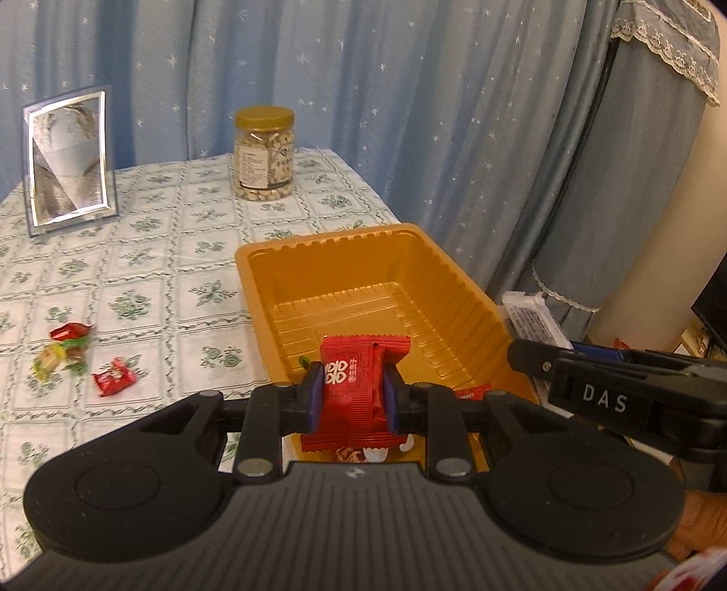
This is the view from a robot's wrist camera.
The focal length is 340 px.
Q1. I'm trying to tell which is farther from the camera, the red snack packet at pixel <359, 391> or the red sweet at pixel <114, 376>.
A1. red sweet

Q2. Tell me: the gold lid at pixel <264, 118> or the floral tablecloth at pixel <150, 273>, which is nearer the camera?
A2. floral tablecloth

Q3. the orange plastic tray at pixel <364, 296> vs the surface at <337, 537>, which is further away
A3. orange plastic tray at pixel <364, 296>

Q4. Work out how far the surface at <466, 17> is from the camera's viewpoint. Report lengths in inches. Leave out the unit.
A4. 23.8

